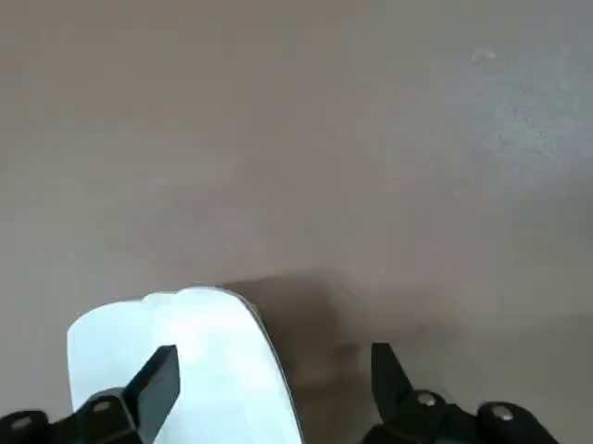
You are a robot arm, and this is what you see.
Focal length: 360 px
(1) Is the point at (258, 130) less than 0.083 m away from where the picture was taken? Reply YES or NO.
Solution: NO
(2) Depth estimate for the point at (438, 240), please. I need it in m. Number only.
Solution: 0.171
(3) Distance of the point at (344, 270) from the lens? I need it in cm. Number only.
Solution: 18.3
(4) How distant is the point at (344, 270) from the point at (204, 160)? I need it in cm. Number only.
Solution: 10.0
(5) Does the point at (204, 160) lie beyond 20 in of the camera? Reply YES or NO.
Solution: NO
